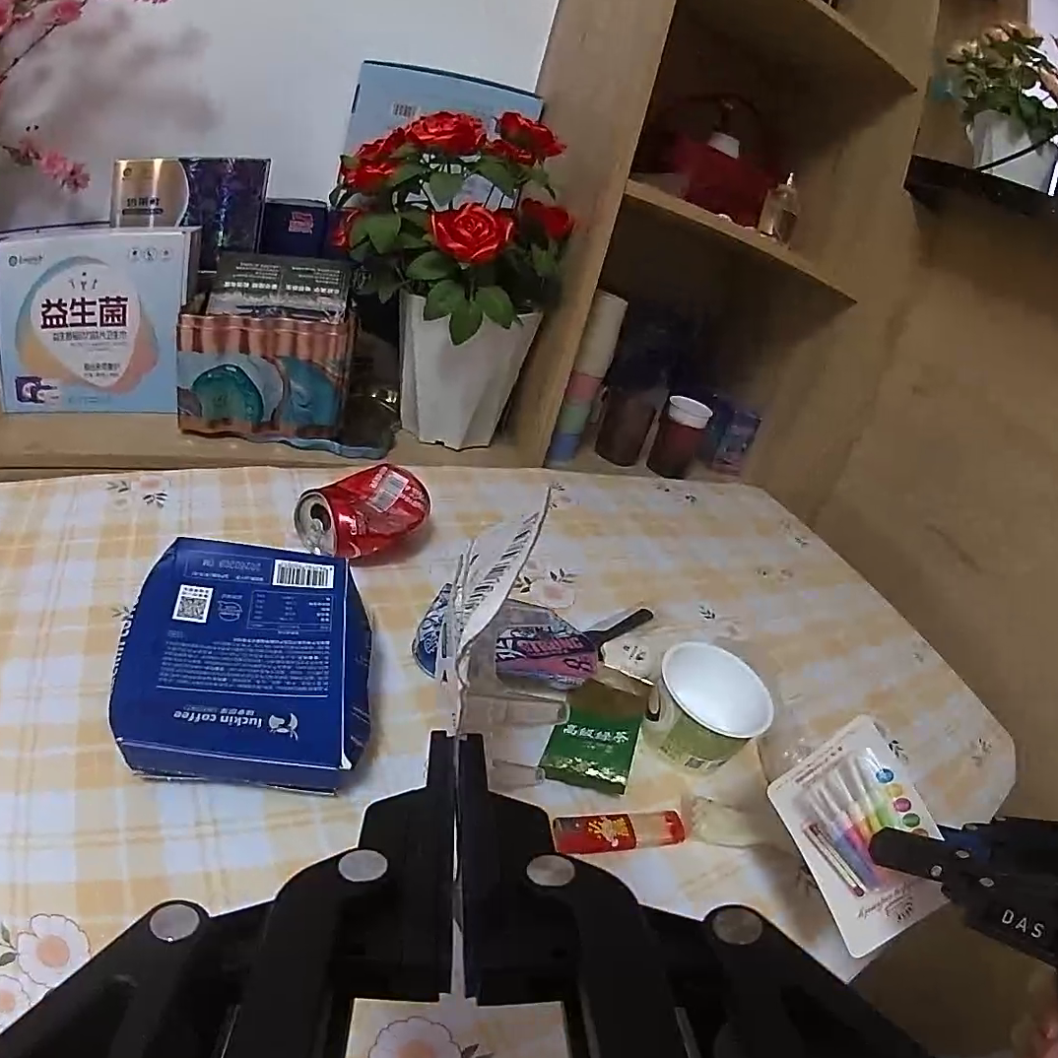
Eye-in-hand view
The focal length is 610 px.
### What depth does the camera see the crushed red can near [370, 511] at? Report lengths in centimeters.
48.0 cm

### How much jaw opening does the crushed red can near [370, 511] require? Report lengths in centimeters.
11.0 cm

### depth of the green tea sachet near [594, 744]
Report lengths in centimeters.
36.3 cm

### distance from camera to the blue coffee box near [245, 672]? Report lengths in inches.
12.5 in

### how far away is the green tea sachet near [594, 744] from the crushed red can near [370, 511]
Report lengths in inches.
9.8 in

